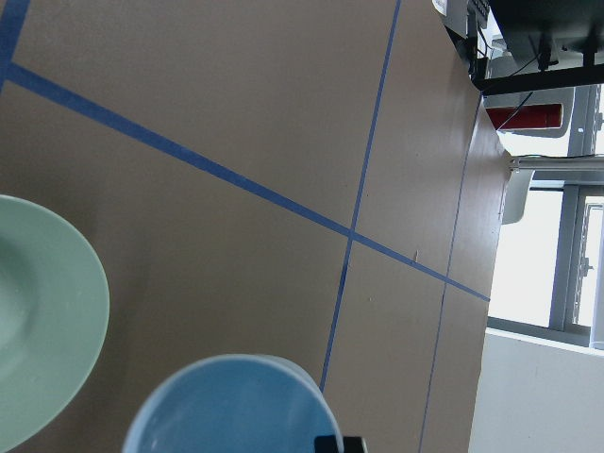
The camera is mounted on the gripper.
1. What's the range from the camera to pixel 194,431?
The range from the camera to pixel 194,431 is 19.7 centimeters.
2. what is distance of pixel 118,188 to the camera
The range from the camera to pixel 118,188 is 28.2 centimeters.
3. what is distance between pixel 118,188 and pixel 171,143
Pixel 118,188 and pixel 171,143 sit about 5.2 centimeters from each other.
4. Of pixel 171,143 and pixel 484,246, which has the smaller depth?
Checking pixel 171,143 against pixel 484,246, the one with less depth is pixel 171,143.
5. Estimate depth: pixel 94,196.
Along the camera's viewing axis, pixel 94,196 is 27.0 centimeters out.
6. Estimate the camera's range to pixel 287,338.
The camera is separated from pixel 287,338 by 44.8 centimeters.
7. What's the depth to pixel 527,81?
From where the picture was taken, pixel 527,81 is about 97.7 centimeters away.
